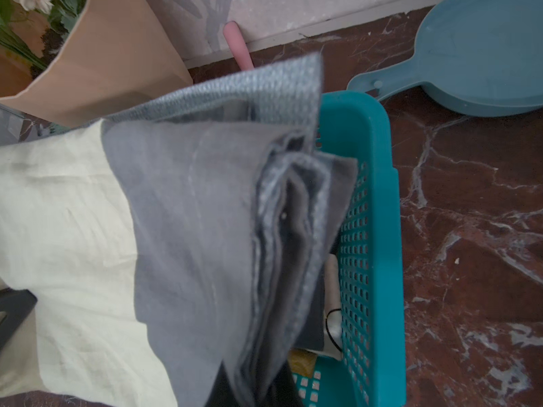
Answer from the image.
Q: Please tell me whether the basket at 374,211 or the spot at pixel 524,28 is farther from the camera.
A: spot at pixel 524,28
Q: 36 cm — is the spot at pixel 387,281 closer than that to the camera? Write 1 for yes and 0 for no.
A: 1
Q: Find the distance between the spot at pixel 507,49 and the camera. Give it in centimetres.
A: 25.0
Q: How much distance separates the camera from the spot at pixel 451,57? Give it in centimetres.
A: 26.0
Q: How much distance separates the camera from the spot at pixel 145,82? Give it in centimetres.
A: 27.3
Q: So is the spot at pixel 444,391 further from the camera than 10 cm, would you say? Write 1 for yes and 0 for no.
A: 1
